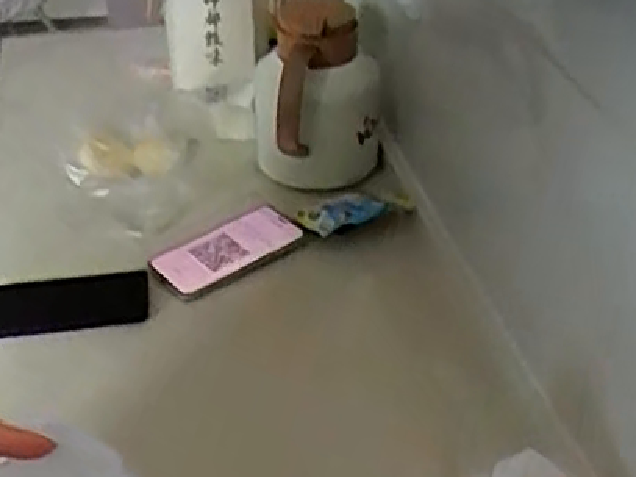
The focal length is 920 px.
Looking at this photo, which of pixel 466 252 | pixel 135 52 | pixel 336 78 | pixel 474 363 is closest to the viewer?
pixel 474 363

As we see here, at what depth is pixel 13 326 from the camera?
0.85 m

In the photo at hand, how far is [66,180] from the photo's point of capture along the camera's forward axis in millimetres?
998

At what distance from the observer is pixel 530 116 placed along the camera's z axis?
990 mm

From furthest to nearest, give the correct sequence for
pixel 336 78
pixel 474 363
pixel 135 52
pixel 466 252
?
1. pixel 135 52
2. pixel 336 78
3. pixel 466 252
4. pixel 474 363

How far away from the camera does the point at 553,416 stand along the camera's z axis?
28.19 inches

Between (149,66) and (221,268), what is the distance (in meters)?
0.36

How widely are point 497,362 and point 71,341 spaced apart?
1.333 feet

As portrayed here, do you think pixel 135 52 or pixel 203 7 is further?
pixel 135 52

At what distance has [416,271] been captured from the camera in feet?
2.81

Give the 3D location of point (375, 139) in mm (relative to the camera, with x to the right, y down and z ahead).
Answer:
(59, -102, 953)

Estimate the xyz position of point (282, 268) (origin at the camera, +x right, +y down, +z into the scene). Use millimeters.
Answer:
(-36, 30, 926)

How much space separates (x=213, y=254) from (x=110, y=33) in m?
0.50

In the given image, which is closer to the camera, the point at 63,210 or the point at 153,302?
the point at 153,302

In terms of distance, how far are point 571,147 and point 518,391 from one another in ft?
1.44

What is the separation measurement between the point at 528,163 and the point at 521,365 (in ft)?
1.38

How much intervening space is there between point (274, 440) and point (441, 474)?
0.16m

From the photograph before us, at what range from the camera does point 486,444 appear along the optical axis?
0.74 metres

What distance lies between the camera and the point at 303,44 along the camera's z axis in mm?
868

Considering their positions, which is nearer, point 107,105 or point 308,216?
point 308,216

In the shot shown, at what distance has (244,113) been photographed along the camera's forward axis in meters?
1.01

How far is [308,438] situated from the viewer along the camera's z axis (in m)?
0.84

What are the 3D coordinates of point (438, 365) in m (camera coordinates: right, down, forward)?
(0.103, 0.108, 0.790)
